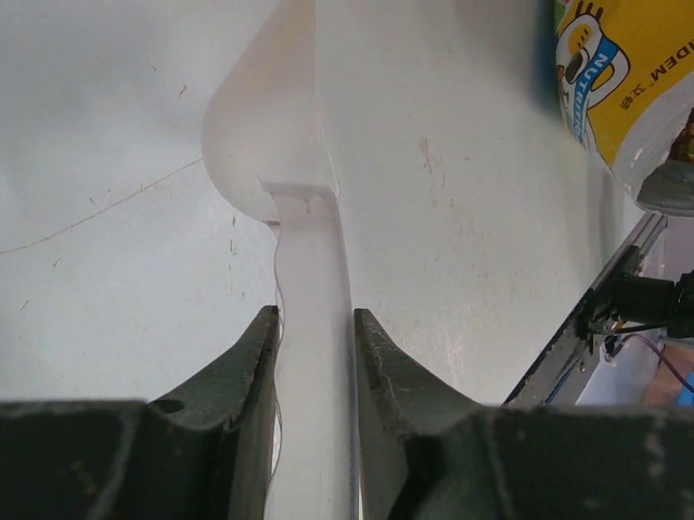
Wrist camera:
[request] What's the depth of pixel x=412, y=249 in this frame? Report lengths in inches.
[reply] The depth of pixel x=412, y=249 is 12 in.
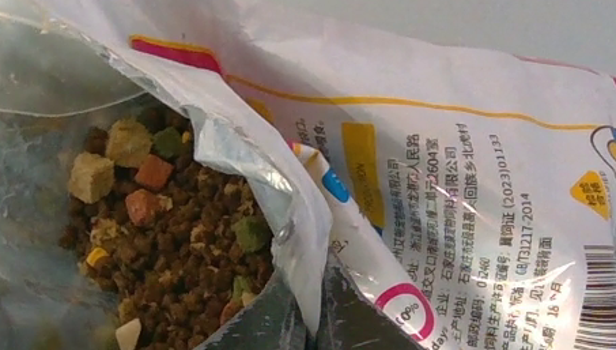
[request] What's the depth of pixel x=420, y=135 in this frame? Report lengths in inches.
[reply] The depth of pixel x=420, y=135 is 6 in.
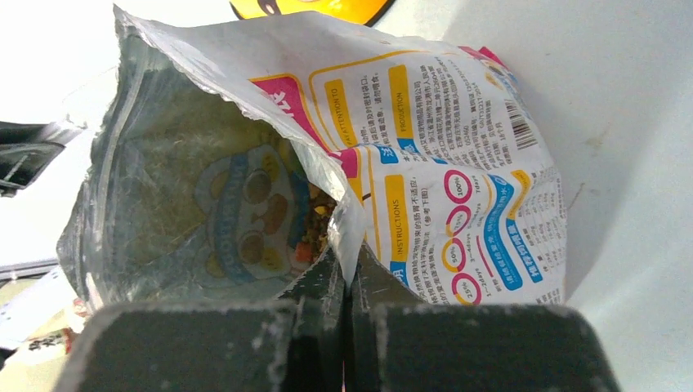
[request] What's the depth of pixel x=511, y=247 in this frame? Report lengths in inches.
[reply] The depth of pixel x=511, y=247 is 8 in.
